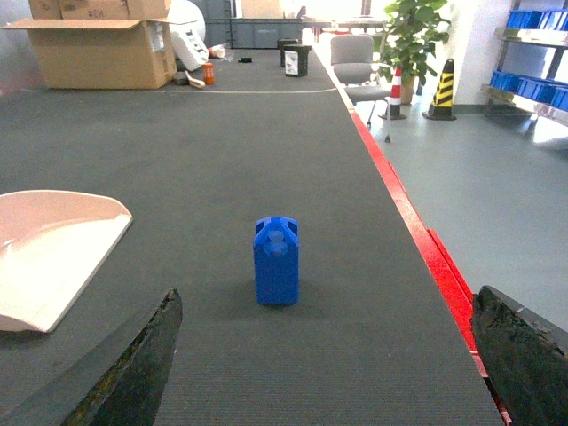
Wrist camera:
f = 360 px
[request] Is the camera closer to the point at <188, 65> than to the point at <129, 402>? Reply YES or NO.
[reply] NO
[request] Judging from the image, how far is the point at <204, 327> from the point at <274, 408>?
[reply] approximately 11.6 centimetres
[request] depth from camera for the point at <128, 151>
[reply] approximately 84.3 centimetres
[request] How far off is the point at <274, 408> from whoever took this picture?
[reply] approximately 29.4 centimetres
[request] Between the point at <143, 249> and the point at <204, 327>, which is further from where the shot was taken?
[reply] the point at <143, 249>
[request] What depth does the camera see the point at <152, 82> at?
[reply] approximately 143.4 centimetres
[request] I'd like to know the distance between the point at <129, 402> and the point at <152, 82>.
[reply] approximately 158.0 centimetres
